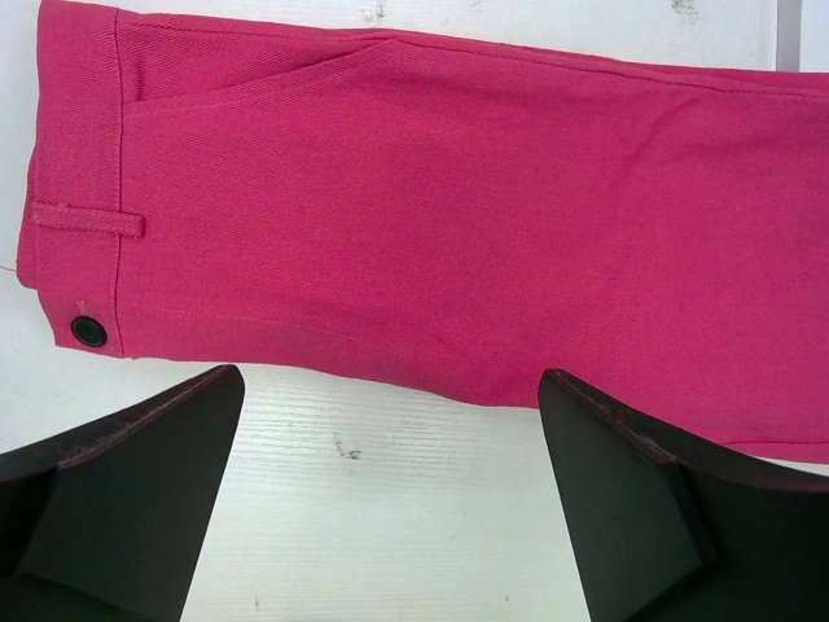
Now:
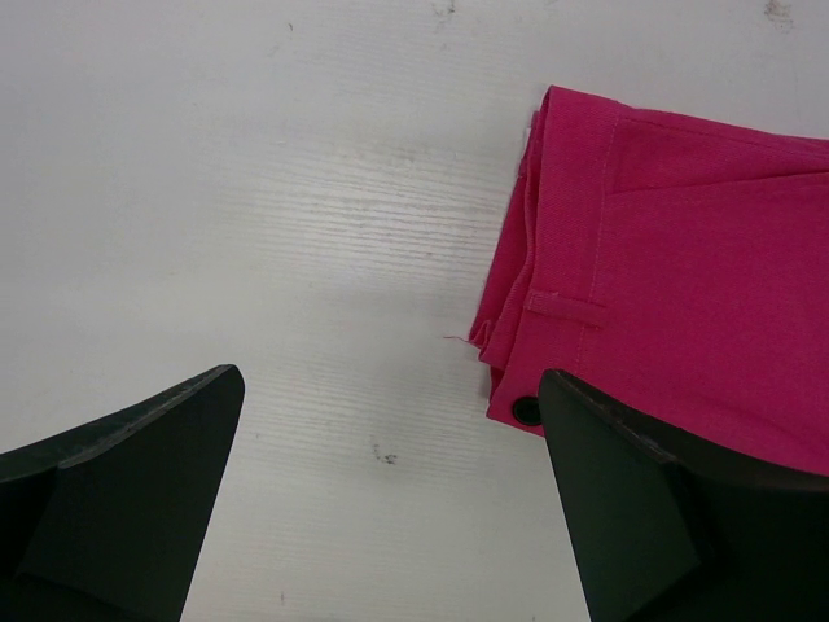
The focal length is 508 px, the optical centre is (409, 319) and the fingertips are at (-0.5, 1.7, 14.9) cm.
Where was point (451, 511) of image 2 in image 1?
[418, 500]
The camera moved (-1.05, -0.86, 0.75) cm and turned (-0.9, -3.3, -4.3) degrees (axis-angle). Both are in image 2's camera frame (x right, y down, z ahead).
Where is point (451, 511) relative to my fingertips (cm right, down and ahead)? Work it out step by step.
Match in image 1: (418, 500)
Lens distortion: small
With the camera's turn undone = (418, 500) rotated by (0.9, 3.3, 4.3) degrees = (434, 493)
Disparity in y = 493 - 511 = -18 px
Pixels from centre = 493 - 319 = 174 px
Depth = (focal length * move down - pixels from centre * move ahead) / disparity = (508 * (-0.86) - 174 * 0.75) / (-18) = (-436.88 - 130.5) / (-18) = -567.38 / (-18) = 31.5 cm
Right of the camera = (x - centre x) * depth / focal length = (451 - 409) * 31.5 / 508 = 2.6 cm
Down from the camera = (y - centre y) * depth / focal length = (511 - 319) * 31.5 / 508 = 11.9 cm
Offset = (right, down, depth) - fingertips = (2.6, 11.9, 31.5) - (-0.5, 1.7, 14.9) = (3.1, 10.2, 16.6) cm
Would closing now pinch that exact spot? no
